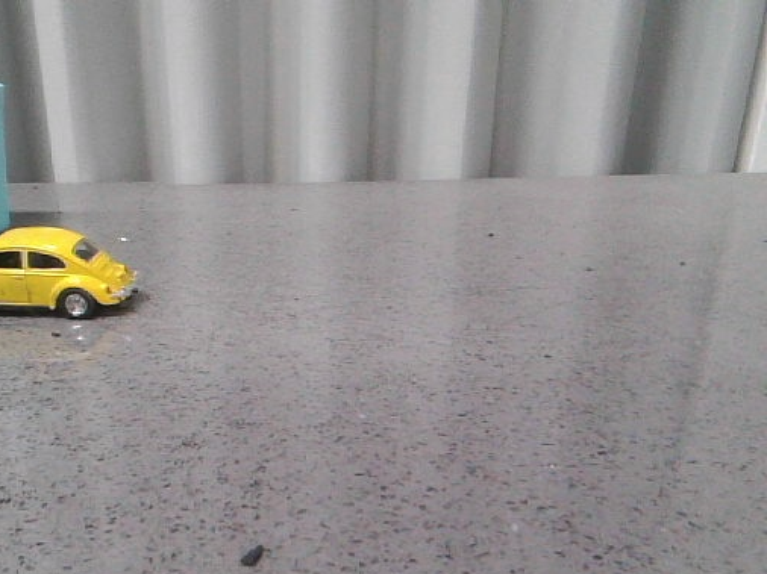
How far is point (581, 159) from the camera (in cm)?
71.5
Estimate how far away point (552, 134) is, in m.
0.735
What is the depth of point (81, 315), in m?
0.382
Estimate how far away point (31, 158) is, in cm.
81.1
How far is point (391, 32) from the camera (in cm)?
74.4
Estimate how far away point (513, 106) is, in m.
0.767
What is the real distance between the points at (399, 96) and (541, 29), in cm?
14.7
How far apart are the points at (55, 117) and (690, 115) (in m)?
0.605
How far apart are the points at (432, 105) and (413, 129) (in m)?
0.036
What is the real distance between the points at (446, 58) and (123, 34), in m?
0.316
